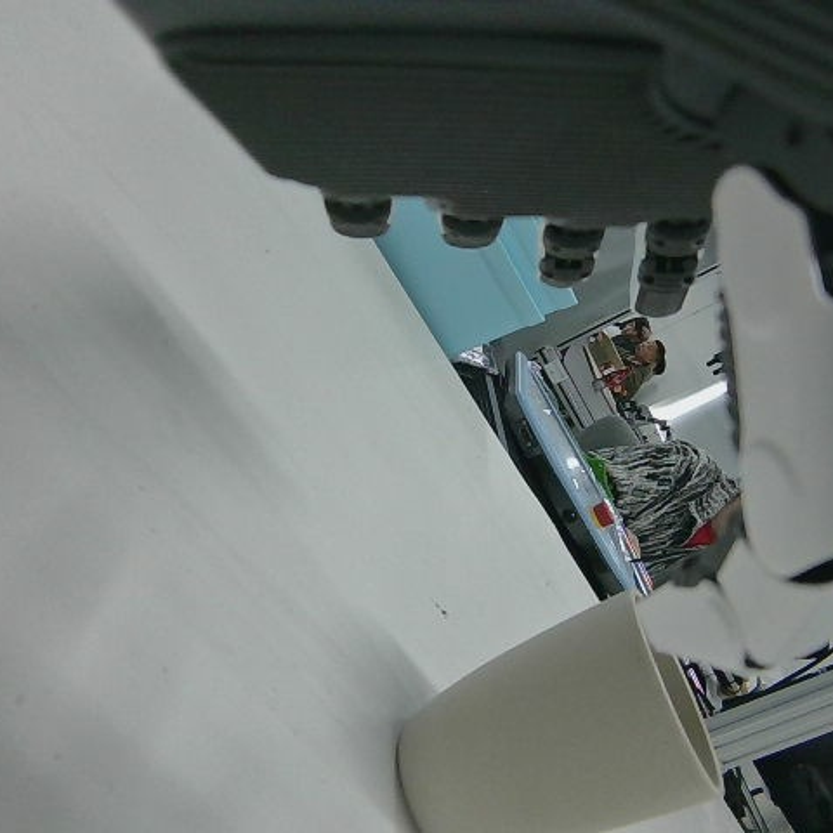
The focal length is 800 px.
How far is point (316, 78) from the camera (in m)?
0.08
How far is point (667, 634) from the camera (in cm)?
15.0
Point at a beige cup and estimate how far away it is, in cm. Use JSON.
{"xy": [578, 736], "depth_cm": 26.9}
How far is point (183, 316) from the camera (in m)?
0.31
